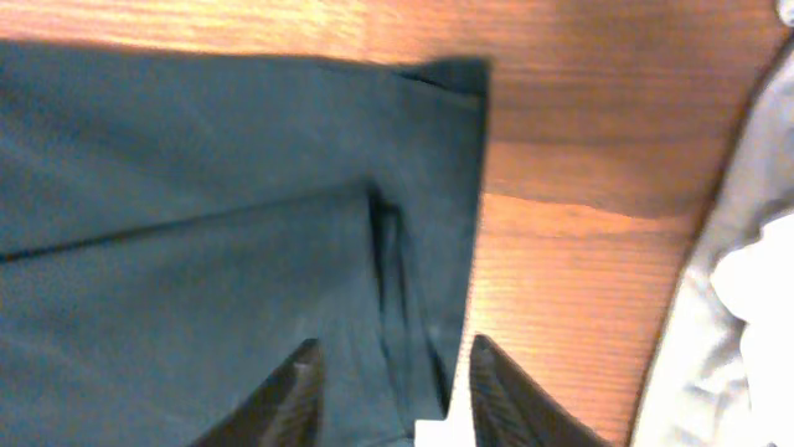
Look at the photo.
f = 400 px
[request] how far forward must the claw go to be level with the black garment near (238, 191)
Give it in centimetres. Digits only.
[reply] 13.1
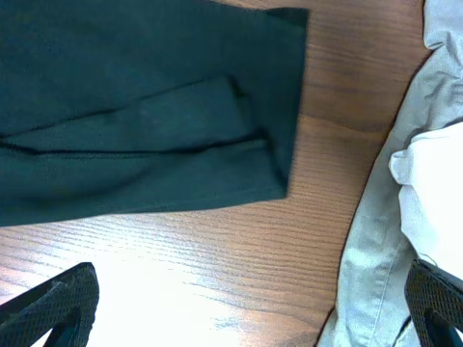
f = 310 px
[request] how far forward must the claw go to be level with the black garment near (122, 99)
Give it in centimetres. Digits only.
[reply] 20.5
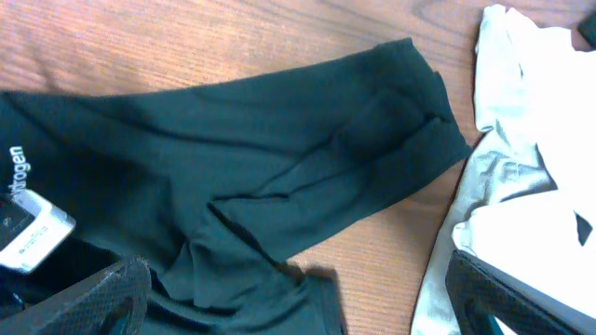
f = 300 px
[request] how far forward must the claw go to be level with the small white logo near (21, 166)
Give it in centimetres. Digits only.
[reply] 18.2
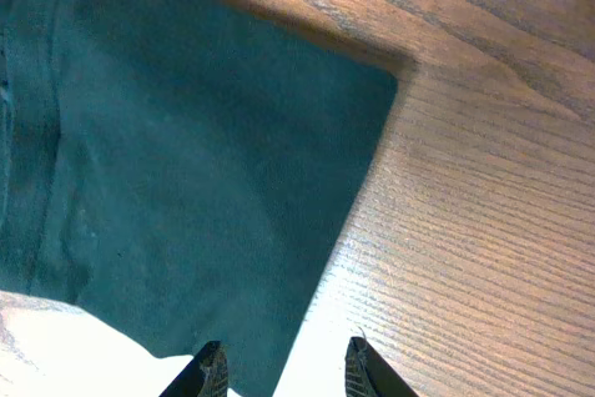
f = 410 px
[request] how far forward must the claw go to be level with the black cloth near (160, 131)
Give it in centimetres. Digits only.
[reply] 13.7
